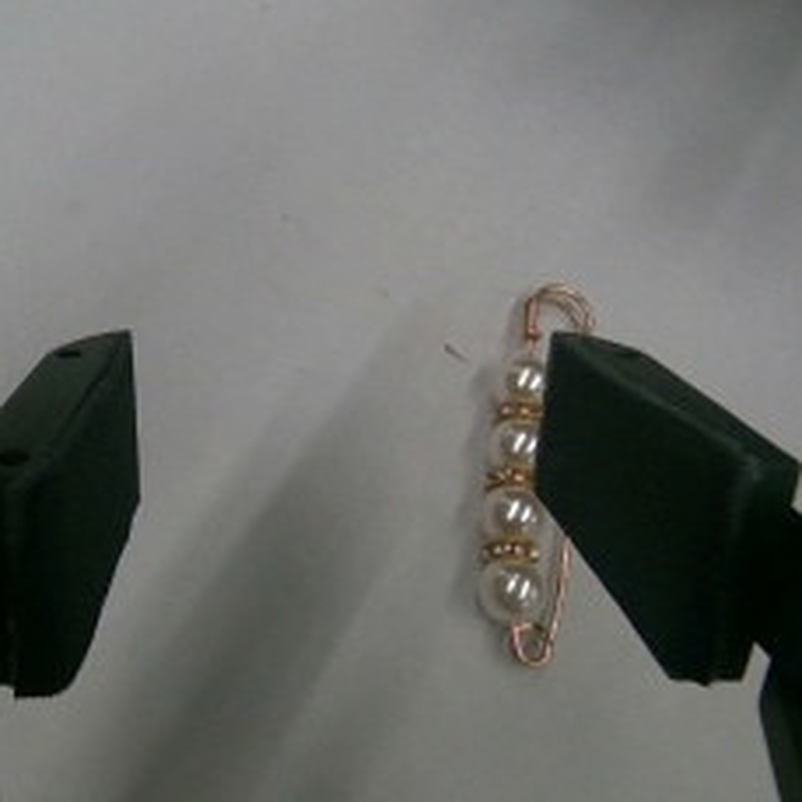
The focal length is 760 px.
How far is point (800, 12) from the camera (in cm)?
21.2
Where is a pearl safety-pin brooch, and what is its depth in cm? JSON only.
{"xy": [520, 604], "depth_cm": 13.3}
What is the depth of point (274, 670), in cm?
12.7
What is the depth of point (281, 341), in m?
0.148
